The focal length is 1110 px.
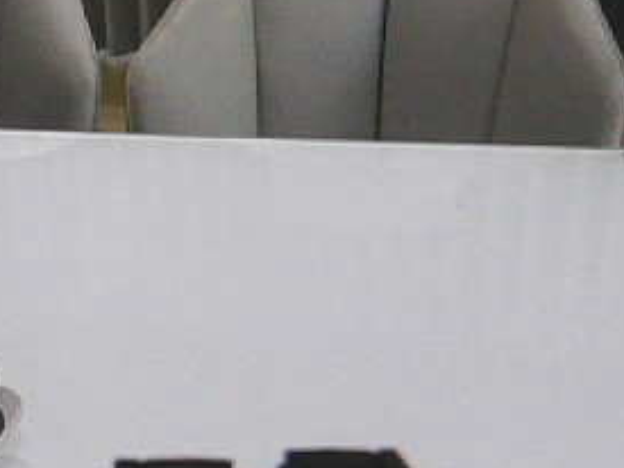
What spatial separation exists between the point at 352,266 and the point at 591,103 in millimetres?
445

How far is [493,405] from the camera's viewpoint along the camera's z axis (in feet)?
1.712

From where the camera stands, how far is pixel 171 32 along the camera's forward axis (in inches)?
43.61

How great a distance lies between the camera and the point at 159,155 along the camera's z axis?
33.67 inches

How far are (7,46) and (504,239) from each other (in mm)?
649

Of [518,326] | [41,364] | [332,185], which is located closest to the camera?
[41,364]

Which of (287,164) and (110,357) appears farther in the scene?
(287,164)

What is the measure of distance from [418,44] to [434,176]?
37.2 cm

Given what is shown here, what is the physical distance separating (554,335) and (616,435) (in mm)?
93

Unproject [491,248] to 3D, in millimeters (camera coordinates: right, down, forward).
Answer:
(109, 9, 692)

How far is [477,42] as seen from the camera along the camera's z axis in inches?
44.30

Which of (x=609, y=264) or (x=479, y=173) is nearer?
(x=609, y=264)

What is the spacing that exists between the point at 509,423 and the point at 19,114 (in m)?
0.773

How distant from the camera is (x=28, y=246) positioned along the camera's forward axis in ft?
2.253

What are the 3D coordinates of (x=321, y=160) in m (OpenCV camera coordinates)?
(0.007, -0.056, 0.846)

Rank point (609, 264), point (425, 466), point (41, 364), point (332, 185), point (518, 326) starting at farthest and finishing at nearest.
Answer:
1. point (332, 185)
2. point (609, 264)
3. point (518, 326)
4. point (41, 364)
5. point (425, 466)

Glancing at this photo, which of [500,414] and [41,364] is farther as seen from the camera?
[41,364]

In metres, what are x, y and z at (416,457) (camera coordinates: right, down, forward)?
(0.044, 0.095, 0.480)

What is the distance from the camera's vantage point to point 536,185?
0.800 m

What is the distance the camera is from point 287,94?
1165 millimetres

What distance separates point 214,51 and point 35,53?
0.597ft

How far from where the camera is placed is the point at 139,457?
47.0 cm

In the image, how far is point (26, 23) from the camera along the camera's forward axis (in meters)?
1.127
